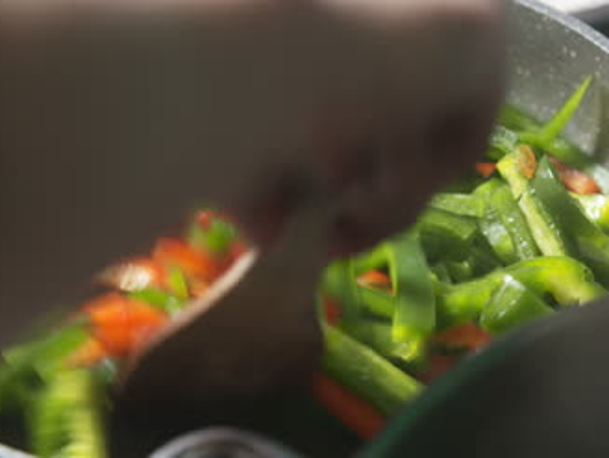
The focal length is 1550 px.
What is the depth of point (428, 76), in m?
0.41
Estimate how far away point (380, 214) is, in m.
0.43
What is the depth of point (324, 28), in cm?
39.5
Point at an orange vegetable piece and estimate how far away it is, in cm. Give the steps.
Position in the image: (123, 323)
Edges: (84, 310), (160, 327)
Span in pixels = √((160 - 84)² + (327 - 310)²) = 78 px
Real span ≈ 3.0 cm
Depth = focal length · real span / span in pixels = 1550 · 3.0 / 78 = 59.6 cm
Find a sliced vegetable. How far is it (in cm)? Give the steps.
Position in the image: (411, 297)
Edges: (406, 234), (413, 360)
Span in pixels = √((413 - 406)² + (360 - 234)²) = 126 px
Real span ≈ 4.9 cm
Depth = focal length · real span / span in pixels = 1550 · 4.9 / 126 = 60.3 cm
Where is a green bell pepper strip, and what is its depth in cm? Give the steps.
Position in the image: (526, 273)
Edges: (439, 303), (591, 273)
Span in pixels = √((591 - 439)² + (303 - 273)²) = 155 px
Real span ≈ 6.2 cm
Depth = focal length · real span / span in pixels = 1550 · 6.2 / 155 = 62.0 cm
